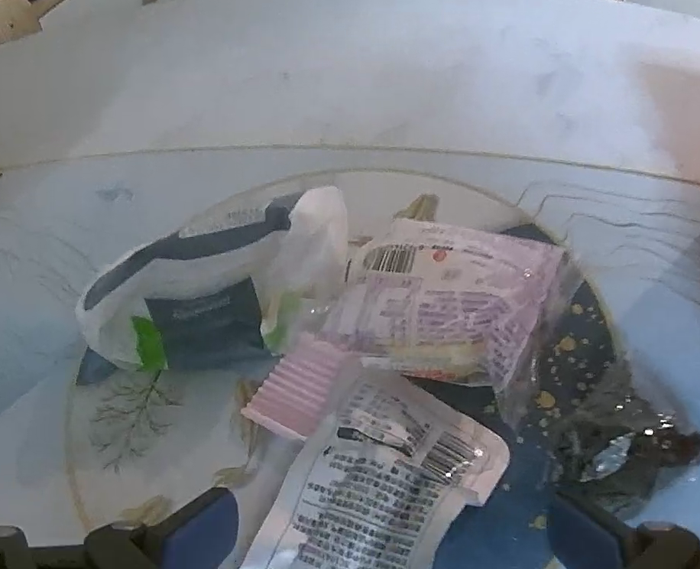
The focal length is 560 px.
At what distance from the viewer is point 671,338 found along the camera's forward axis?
0.675 ft

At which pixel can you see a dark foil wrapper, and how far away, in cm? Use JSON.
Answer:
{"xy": [622, 446], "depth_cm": 15.1}

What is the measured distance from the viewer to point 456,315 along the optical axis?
0.580ft

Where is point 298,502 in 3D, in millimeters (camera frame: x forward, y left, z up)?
(172, 17, -68)

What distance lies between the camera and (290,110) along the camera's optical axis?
0.353m

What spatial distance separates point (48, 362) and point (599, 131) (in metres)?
0.315

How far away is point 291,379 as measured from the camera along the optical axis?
0.690 feet

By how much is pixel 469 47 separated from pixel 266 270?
27.0 centimetres

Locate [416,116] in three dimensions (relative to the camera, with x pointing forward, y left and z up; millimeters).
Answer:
(328, -37, 100)

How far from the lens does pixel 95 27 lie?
0.552 m

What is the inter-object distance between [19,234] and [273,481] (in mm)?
259

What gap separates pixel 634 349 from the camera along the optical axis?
0.675ft

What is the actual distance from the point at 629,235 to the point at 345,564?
0.191 meters

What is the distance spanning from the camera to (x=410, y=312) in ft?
0.603

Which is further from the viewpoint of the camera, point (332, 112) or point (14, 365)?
point (332, 112)

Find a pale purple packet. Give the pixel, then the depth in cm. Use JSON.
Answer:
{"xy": [454, 308], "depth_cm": 17.7}

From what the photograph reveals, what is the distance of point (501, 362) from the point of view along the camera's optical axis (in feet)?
0.567

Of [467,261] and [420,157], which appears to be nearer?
[467,261]

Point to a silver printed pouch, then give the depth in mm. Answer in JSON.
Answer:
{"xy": [370, 515], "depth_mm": 164}

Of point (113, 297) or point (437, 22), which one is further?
point (437, 22)
